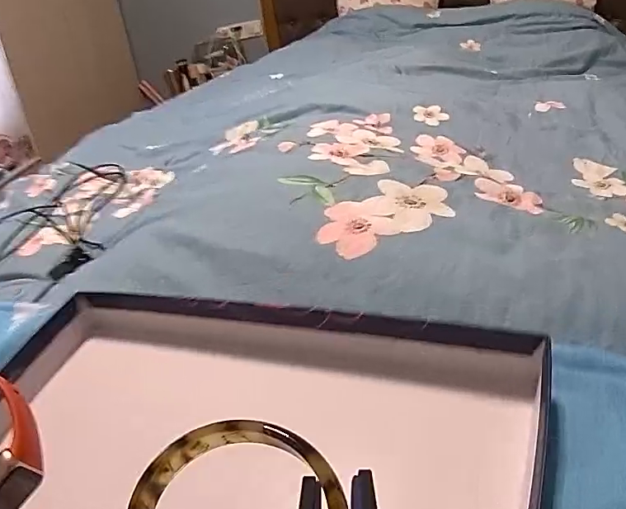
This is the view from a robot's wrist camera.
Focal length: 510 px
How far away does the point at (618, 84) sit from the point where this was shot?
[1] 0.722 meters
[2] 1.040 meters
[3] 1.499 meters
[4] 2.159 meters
[2]

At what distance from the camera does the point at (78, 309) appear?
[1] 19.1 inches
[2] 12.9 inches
[2]

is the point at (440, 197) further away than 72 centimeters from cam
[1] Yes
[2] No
[2]

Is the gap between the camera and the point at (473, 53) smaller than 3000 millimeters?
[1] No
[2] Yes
[2]

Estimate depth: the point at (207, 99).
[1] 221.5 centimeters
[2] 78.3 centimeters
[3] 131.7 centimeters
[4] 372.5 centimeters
[3]

